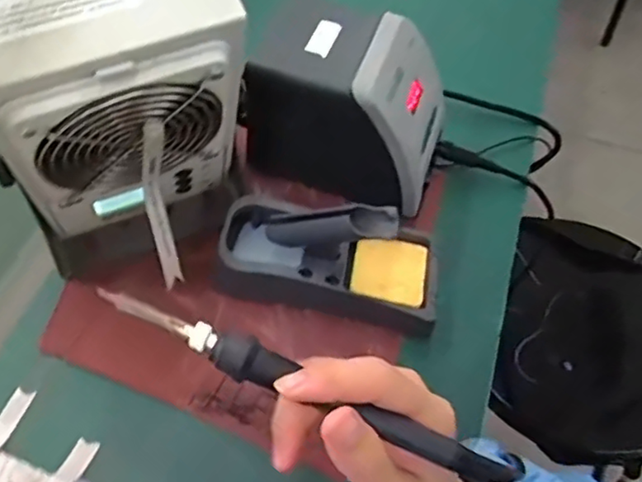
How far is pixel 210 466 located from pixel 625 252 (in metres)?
0.687

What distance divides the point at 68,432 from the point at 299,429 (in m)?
0.204

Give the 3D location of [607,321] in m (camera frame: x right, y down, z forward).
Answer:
(0.342, 0.095, 0.811)

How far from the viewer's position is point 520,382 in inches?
31.10

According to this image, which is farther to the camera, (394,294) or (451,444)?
(394,294)

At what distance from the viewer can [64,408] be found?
431 millimetres

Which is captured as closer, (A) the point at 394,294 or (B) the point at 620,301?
(A) the point at 394,294

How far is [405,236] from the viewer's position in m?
0.502

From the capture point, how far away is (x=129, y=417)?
16.99 inches

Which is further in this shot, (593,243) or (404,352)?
(593,243)

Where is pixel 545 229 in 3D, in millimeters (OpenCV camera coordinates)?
(307, -17, 913)

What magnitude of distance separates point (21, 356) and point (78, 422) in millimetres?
71

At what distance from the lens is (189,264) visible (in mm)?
505

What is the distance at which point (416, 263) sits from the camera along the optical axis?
49.6 cm

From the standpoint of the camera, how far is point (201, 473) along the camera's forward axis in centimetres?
41.8

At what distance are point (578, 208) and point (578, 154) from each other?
0.150 metres

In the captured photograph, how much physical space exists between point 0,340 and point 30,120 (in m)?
0.227

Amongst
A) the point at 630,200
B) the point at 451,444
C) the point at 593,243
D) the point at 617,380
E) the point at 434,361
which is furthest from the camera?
the point at 630,200

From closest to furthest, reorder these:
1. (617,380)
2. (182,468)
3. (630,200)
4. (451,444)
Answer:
1. (451,444)
2. (182,468)
3. (617,380)
4. (630,200)

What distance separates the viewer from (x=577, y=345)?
80.3 cm

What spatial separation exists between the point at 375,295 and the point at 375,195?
0.098 metres

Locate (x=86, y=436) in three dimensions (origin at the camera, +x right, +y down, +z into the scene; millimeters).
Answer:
(-164, 136, 424)

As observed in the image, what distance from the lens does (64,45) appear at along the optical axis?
29.7 centimetres
